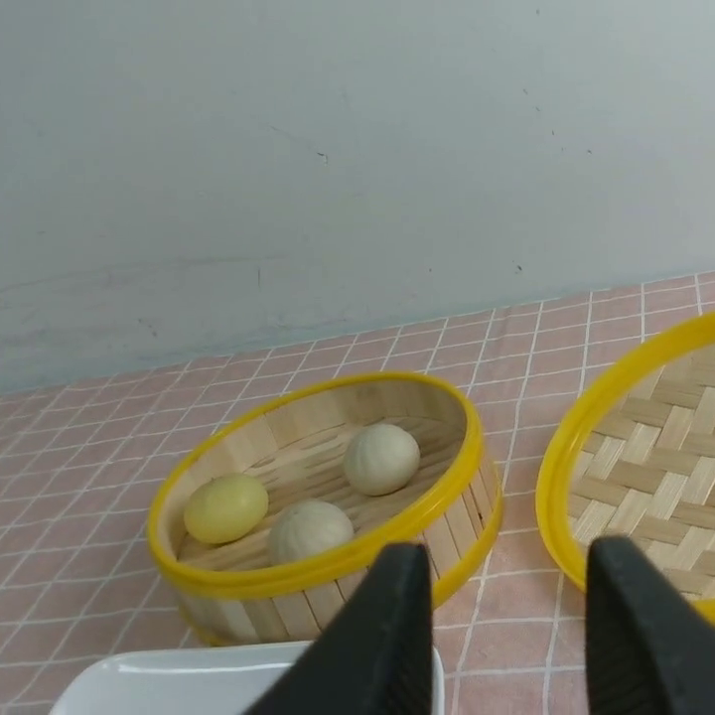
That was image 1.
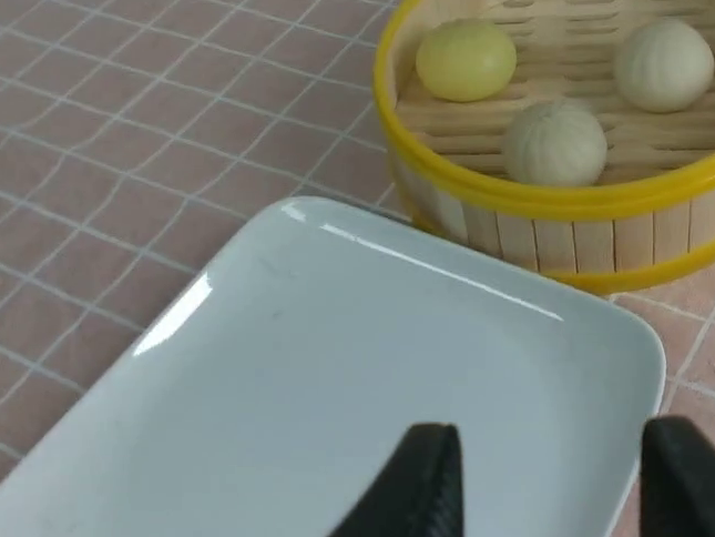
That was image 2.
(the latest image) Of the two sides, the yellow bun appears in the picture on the right.
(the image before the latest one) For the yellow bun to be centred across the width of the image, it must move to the right.
